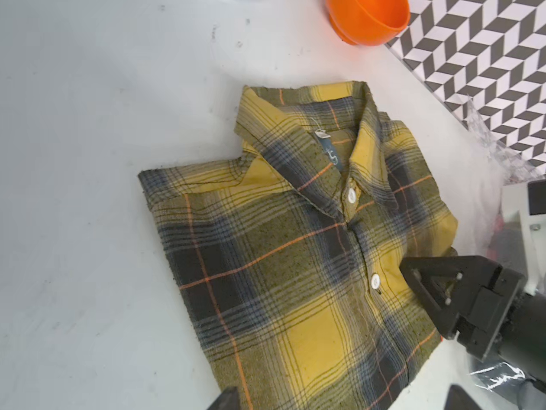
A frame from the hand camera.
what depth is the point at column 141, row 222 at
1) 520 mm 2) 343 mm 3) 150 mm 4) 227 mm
4

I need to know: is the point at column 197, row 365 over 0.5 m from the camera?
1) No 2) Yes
1

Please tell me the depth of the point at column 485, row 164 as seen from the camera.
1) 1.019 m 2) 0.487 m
2

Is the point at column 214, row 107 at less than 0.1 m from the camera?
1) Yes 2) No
2

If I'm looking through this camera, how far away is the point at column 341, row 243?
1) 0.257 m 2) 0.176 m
1

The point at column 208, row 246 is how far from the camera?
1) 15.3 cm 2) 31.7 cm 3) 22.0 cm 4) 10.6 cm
3

